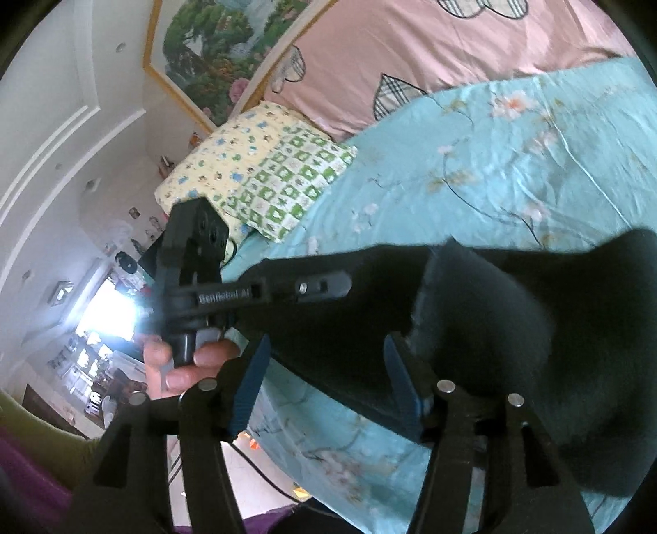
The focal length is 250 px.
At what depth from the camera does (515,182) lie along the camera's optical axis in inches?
8.29

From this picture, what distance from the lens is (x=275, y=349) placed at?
279mm

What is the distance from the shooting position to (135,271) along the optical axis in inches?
91.54

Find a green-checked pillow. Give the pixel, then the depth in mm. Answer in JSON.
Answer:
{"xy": [288, 181], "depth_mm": 619}

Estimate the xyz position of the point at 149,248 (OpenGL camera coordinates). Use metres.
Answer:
(-1.990, 0.254, -2.352)

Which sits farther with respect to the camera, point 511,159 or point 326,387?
point 511,159

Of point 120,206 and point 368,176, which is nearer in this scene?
point 368,176

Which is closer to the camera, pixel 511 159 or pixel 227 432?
pixel 227 432

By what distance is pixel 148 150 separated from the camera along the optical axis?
216.7 centimetres

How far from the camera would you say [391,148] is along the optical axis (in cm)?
50.2

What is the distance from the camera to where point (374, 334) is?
0.659 feet

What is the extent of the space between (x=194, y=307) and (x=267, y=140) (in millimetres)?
693

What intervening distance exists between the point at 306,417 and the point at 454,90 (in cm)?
64.9

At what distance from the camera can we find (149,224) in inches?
97.40

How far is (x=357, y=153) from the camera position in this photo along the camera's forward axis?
630 millimetres

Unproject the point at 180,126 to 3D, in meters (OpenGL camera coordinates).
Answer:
(-1.150, 1.141, -1.520)

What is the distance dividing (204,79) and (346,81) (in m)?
1.064

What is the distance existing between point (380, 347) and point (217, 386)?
142 millimetres

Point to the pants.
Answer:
(513,312)
